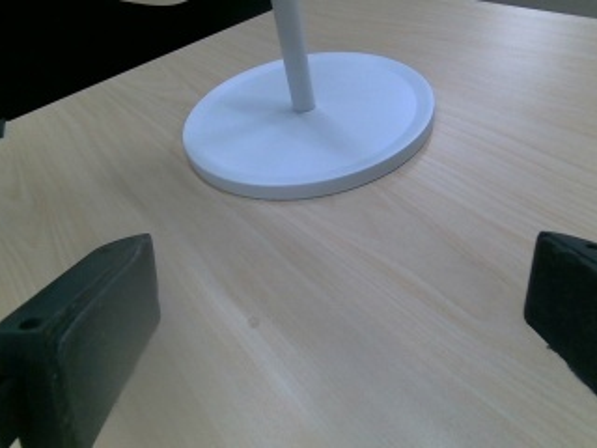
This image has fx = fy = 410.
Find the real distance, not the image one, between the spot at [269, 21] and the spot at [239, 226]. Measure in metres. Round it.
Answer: Roughly 0.39 metres.
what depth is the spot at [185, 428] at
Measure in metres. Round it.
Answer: 0.18 metres.
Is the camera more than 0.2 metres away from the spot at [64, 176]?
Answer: Yes
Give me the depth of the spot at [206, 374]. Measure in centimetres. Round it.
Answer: The camera is 19 centimetres from the spot at [206, 374].
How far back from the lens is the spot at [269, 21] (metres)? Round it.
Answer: It's about 0.54 metres away.
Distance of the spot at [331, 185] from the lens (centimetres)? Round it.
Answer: 27 centimetres, roughly.
